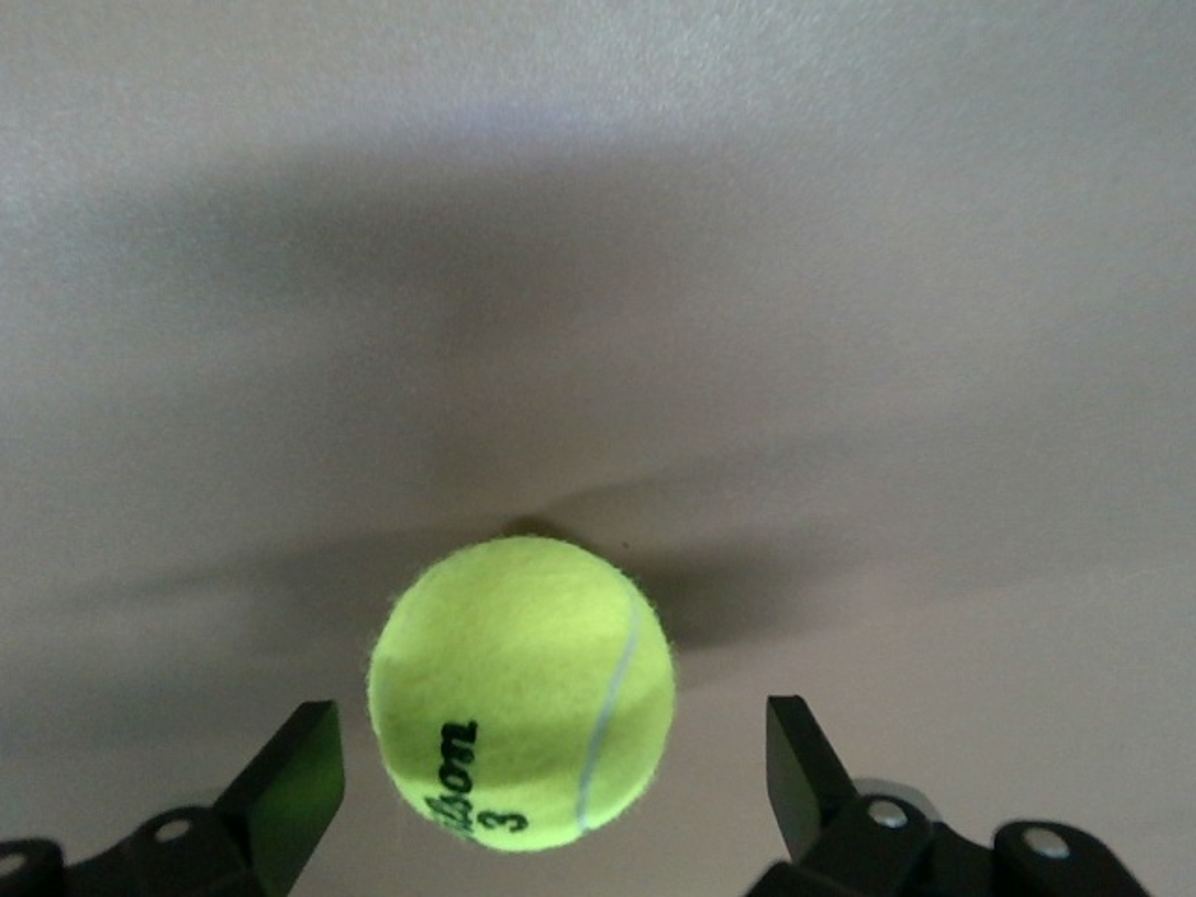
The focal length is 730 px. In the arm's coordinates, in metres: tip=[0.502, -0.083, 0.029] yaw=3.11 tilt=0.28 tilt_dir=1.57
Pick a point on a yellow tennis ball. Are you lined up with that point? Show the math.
Yellow tennis ball: pixel (526, 683)
Spot straight below the gripper: (554, 714)
Gap right in the image ≈ -0.004 m
Gap up in the image ≈ 0.023 m
Image right, in the arm's axes = (cos(yaw), sin(yaw)) = (cos(3.11), sin(3.11)) = (-1.000, 0.032)
Image up, in the arm's axes = (-sin(yaw), cos(yaw)) = (-0.032, -1.000)
Move = gap right · image right + gap up · image up = -0.004 · (-1.000, 0.032) + 0.023 · (-0.032, -1.000) = (0.003, -0.023) m
New position = tip + move = (0.502, -0.083) + (0.003, -0.023) = (0.505, -0.106) m
Distance to move = √(0.003² + (-0.023)²) = 0.023 m
Lined up (within 0.02 m)? 0.023 ≥ 0.02, so no
